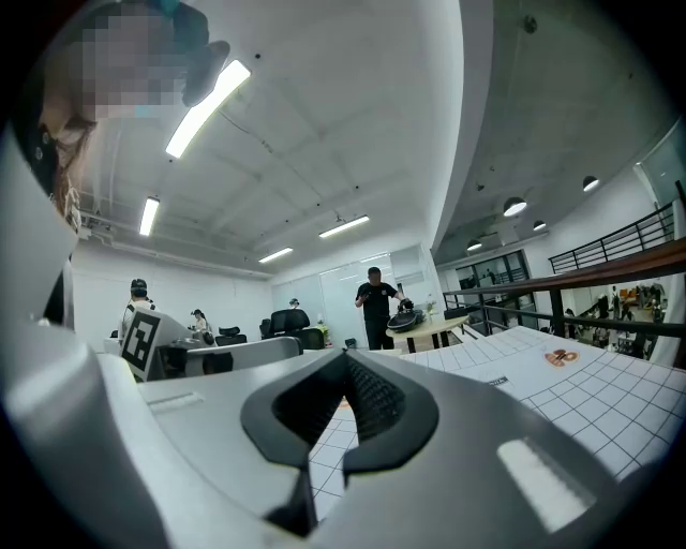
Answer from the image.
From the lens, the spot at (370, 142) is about 239 centimeters away.
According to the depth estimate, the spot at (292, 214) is 409 centimeters from the camera.
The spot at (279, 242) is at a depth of 511 centimeters.
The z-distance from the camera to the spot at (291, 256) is 547 centimeters.
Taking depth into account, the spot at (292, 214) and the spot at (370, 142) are 265 centimeters apart.
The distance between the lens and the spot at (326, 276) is 489 centimeters.
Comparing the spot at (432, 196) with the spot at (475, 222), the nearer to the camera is the spot at (432, 196).
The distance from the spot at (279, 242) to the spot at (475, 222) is 674 centimeters.
